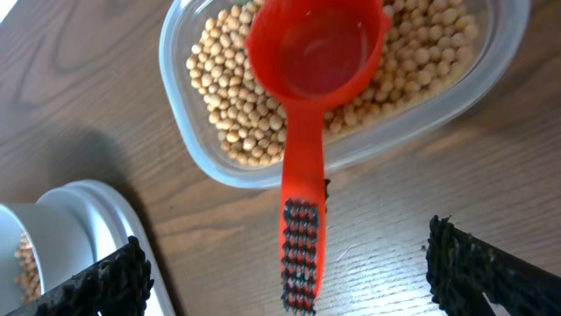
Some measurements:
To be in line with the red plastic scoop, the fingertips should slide 1.9 cm to the right.
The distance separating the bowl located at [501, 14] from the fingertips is 11.9 cm.
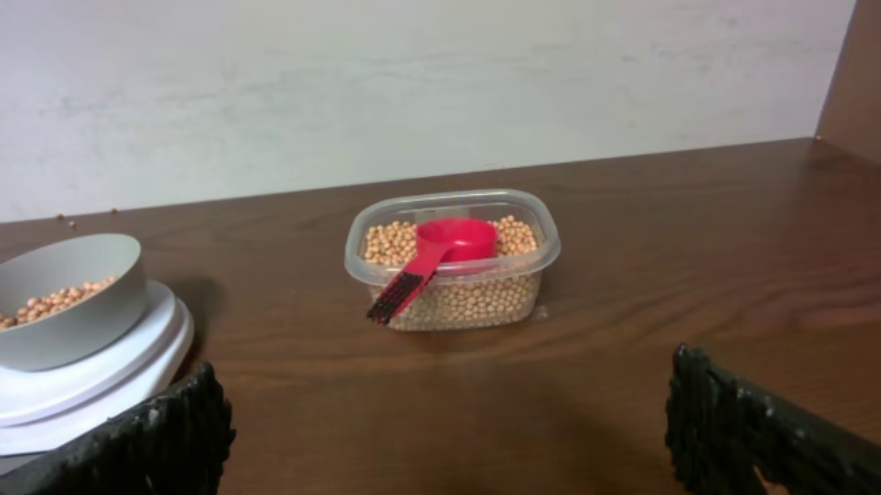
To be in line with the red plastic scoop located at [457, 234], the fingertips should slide 1.5 cm to the right.
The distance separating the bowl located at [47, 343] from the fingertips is 30.9 cm.
